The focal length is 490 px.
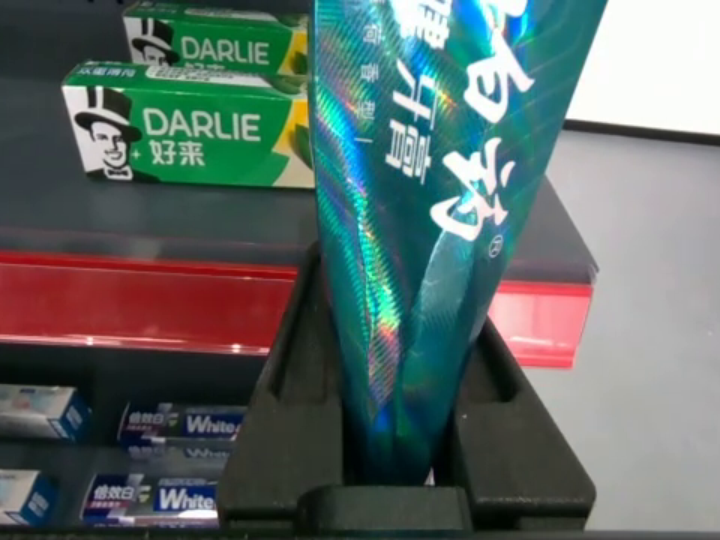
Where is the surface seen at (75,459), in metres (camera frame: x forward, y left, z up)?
(0.554, 0.330, -0.220)

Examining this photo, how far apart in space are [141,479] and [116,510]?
1.64 inches

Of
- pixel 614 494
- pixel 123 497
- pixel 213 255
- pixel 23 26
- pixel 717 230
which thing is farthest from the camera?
pixel 717 230

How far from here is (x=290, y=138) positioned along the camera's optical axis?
0.780 ft

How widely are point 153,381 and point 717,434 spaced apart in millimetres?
1447

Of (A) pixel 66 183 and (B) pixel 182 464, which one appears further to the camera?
(B) pixel 182 464

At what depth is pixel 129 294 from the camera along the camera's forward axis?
0.21m

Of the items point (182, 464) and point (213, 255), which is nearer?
point (213, 255)

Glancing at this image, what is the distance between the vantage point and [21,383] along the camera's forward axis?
0.61 m

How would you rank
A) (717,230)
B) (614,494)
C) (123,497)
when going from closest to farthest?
(123,497), (614,494), (717,230)

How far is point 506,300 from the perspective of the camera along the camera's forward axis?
23.0 centimetres

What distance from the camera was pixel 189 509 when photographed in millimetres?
496

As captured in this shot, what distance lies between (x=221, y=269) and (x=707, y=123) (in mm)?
2771

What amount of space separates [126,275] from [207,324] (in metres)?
0.04

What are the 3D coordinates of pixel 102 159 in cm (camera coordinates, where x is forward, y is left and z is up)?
(23.7, 12.7, 5.4)

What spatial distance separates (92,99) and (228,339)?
127 millimetres

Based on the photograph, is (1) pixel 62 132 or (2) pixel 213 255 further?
(1) pixel 62 132

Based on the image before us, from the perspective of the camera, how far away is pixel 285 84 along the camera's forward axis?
231mm

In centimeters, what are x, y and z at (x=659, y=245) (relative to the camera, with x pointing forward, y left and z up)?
(177.9, -106.6, 8.8)

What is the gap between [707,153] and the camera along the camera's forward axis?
2.18 meters

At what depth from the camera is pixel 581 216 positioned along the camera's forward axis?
1826mm

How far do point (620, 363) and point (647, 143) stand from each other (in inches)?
47.95

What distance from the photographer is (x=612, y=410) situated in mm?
1352
